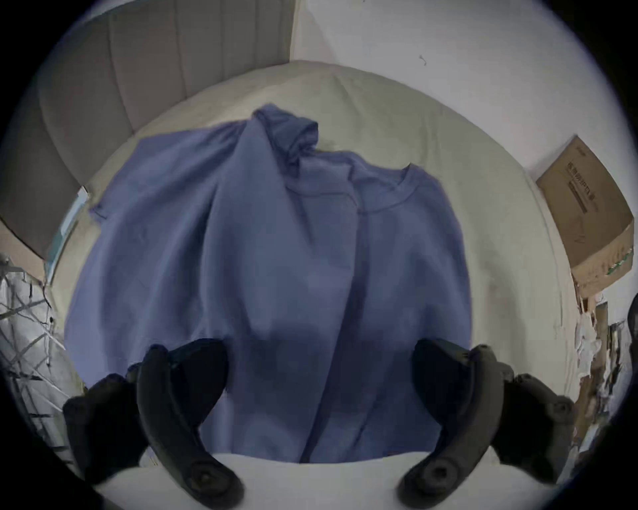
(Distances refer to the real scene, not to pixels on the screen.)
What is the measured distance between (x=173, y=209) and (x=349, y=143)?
21.6cm

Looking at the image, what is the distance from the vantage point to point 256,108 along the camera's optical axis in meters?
0.23

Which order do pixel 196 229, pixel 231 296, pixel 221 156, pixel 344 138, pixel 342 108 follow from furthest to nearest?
1. pixel 342 108
2. pixel 344 138
3. pixel 221 156
4. pixel 196 229
5. pixel 231 296

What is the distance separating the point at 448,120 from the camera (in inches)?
15.66

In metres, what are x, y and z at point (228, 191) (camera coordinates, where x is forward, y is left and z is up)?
(0.150, 0.081, 0.057)

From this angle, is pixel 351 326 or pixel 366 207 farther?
pixel 366 207

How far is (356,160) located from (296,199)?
8.5 centimetres

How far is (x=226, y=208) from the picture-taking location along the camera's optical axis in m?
0.15

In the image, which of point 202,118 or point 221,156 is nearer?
point 221,156

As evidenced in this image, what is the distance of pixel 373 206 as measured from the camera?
0.609 feet

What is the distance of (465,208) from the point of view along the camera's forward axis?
19.3 centimetres

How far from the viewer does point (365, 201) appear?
187 millimetres

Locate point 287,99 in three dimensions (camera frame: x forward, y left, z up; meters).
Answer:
(0.261, 0.056, 0.280)

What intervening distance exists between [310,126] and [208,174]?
5.05 inches

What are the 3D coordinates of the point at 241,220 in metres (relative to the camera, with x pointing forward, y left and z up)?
(0.147, 0.065, 0.029)

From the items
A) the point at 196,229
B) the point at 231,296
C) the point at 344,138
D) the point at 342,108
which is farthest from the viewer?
the point at 342,108

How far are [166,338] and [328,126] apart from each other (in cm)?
30.8

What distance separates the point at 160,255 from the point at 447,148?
1.515ft

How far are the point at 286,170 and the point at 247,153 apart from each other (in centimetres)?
4.5

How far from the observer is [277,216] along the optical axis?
0.15 m

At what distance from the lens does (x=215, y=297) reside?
0.12 meters

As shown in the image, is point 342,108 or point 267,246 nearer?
point 267,246

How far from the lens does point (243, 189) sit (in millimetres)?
154
